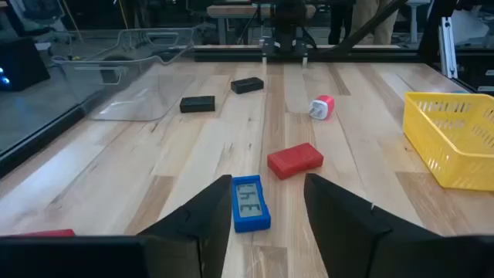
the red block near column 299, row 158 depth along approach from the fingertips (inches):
7.3
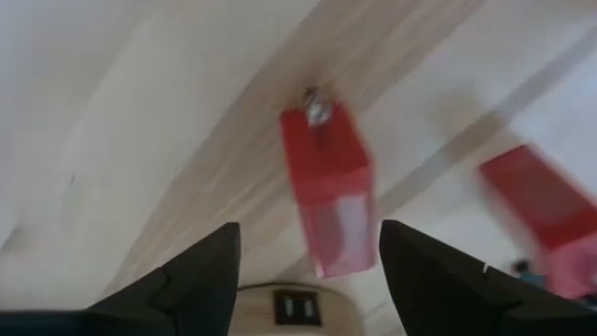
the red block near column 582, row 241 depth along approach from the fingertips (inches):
0.9
